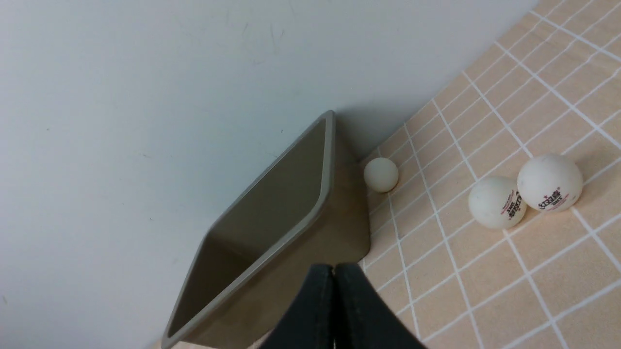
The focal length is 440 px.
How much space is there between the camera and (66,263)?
779 millimetres

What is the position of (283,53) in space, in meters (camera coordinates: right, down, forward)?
(-0.046, -0.162, 0.553)

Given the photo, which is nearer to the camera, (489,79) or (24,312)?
(489,79)

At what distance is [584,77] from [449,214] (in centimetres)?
15.9

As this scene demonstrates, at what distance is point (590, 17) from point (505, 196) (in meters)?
0.225

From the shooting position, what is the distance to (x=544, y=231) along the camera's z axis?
30.7cm

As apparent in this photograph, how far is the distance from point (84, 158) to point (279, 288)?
380 millimetres

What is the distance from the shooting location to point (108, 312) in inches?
33.49

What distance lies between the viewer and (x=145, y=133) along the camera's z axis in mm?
625

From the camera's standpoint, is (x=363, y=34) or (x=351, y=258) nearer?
(x=351, y=258)

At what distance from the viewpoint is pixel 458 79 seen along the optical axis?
0.540 metres

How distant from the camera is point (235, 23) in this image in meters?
0.534

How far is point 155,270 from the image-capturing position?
78.1cm

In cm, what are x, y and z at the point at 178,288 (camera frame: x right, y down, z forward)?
(-25.8, 19.3, 80.3)

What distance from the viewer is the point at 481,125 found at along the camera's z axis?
44.3cm

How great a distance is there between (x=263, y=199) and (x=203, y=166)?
0.103 m

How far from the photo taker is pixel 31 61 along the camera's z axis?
56.7 centimetres

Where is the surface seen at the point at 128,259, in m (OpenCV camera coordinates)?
(-0.332, 0.134, 0.768)

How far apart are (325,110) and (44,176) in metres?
0.443

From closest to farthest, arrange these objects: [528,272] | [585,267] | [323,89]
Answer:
[585,267] < [528,272] < [323,89]

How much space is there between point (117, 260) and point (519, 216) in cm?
68.1

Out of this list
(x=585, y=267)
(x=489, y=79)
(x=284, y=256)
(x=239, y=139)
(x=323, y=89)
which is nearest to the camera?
(x=585, y=267)

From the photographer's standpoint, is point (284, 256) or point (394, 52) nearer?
point (284, 256)
